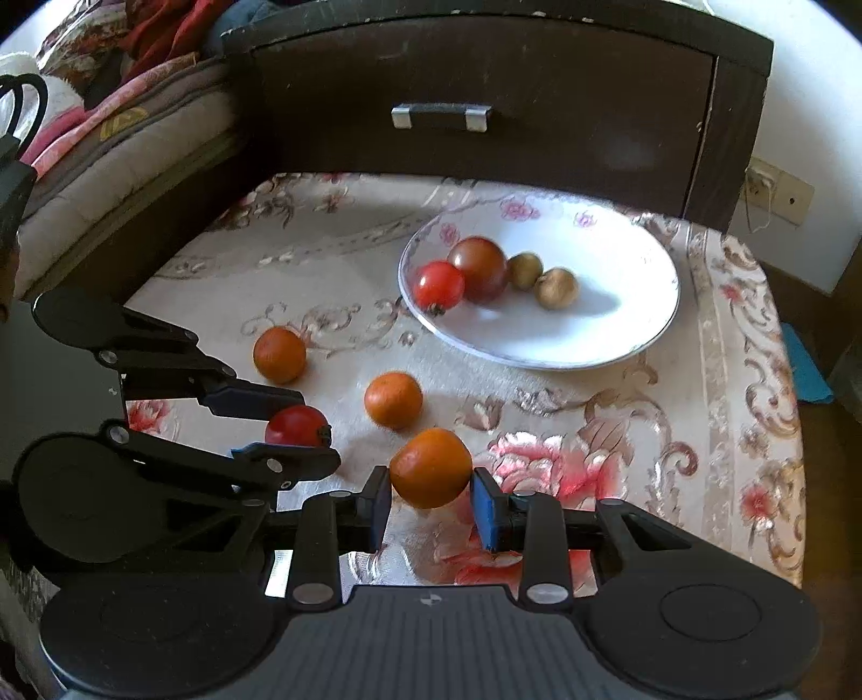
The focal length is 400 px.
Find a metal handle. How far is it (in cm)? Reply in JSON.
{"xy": [408, 115], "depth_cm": 30.4}
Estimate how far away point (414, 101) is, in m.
0.306
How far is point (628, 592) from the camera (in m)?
0.053
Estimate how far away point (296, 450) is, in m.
0.160
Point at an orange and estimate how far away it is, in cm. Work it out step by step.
Position in the image: (432, 467)
Edge pixels: (402, 497), (461, 442)
Apparent size = sqrt((461 - 402)^2 + (497 - 442)^2) = 81 px
Real size ≈ 2.9 cm
Distance = focal length * real size / apparent size = 400 * 2.9 / 81 = 14.3 cm
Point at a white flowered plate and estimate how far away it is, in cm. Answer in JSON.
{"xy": [626, 302], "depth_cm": 23.9}
